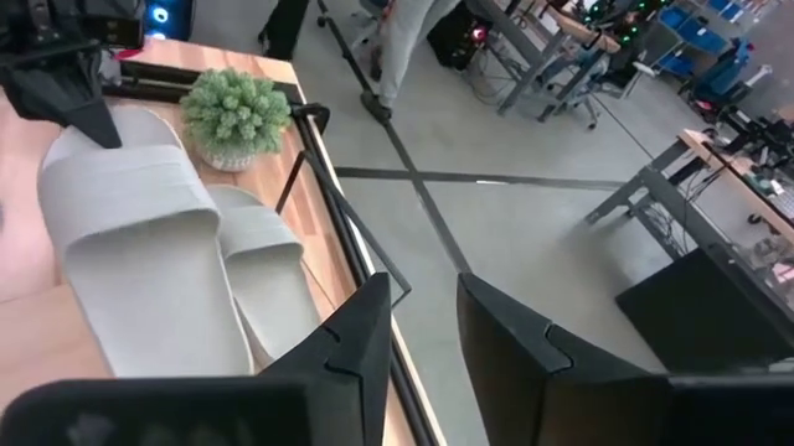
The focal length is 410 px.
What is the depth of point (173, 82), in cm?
68.0
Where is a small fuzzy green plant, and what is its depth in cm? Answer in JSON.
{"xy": [236, 110], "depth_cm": 54.3}
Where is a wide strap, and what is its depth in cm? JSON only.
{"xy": [112, 190], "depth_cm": 26.5}
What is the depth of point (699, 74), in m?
5.281
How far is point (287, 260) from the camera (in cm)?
48.5
